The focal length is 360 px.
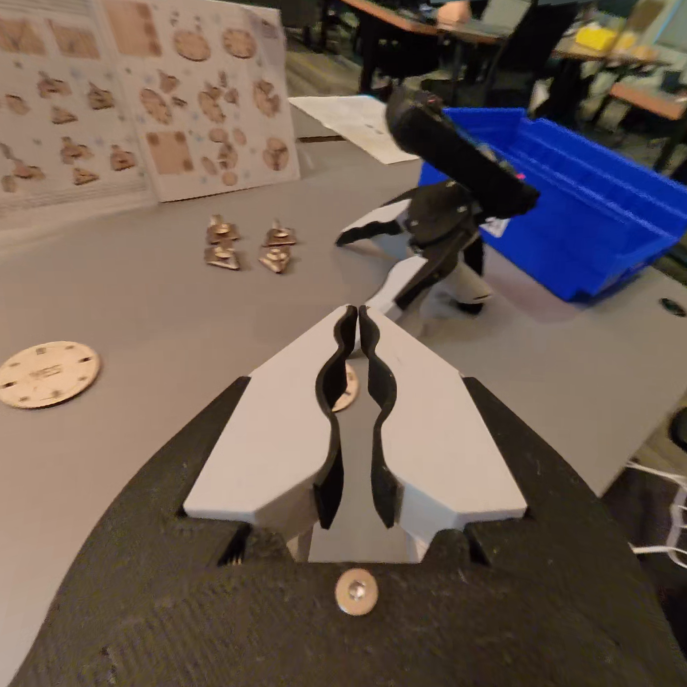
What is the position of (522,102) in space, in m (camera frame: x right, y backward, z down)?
(1.081, -2.097, -1.435)

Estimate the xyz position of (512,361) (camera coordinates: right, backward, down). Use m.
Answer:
(0.157, -0.320, 0.017)

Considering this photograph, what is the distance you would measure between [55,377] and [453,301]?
0.331 meters

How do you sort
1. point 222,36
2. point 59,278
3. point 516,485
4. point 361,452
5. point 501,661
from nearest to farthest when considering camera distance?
point 501,661, point 516,485, point 361,452, point 59,278, point 222,36

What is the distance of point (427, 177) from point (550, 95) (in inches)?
153.28

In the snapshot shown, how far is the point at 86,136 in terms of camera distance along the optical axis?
1.093 feet

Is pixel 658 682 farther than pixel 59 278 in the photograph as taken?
No

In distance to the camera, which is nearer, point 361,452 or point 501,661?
point 501,661

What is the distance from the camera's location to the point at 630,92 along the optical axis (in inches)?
49.35

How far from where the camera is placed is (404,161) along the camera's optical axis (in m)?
0.590

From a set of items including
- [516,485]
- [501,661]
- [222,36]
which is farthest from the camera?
[222,36]

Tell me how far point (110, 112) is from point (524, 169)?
40.4 cm

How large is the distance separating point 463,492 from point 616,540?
0.083ft

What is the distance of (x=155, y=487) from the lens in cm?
7.0

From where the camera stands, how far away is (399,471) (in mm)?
71

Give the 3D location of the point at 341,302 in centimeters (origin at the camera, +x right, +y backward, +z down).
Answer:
(0.0, -33.8, -3.9)

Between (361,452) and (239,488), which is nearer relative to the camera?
(239,488)

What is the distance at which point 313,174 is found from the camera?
1.656ft

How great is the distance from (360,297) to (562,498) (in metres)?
0.293

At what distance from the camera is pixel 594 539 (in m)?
0.057

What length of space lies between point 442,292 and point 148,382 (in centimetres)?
27.9

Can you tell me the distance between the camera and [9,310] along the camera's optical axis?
27.5 cm

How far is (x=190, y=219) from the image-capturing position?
386 millimetres
